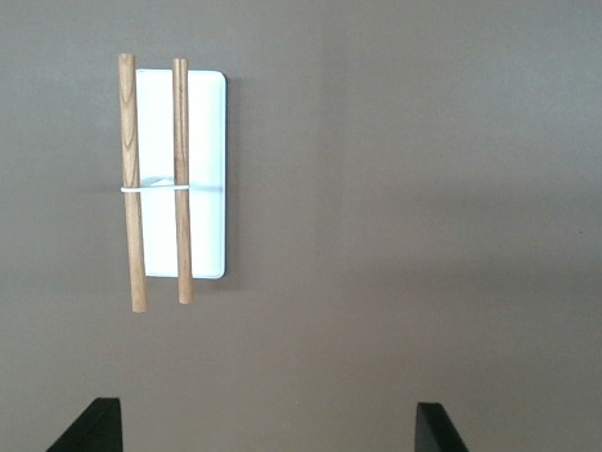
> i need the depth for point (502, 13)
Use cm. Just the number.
54.9
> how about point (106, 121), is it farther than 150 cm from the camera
No.
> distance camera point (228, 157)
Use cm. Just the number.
58.5
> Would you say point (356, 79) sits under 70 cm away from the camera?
Yes.
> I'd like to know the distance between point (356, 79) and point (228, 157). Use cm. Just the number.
17.2
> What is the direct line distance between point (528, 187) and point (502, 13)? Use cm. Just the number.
19.5
